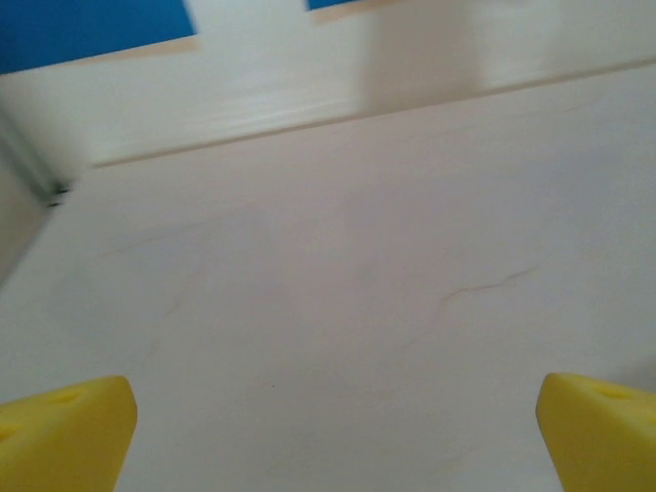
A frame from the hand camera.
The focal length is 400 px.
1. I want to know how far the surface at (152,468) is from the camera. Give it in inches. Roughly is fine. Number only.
9
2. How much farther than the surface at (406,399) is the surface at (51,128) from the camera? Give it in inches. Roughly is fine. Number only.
11
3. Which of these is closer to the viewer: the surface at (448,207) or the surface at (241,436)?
surface at (241,436)
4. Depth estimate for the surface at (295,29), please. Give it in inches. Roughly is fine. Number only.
18
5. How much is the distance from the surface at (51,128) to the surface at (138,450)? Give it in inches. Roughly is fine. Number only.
18
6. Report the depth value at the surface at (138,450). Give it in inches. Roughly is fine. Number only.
10
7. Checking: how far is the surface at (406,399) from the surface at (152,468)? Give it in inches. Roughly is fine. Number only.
6
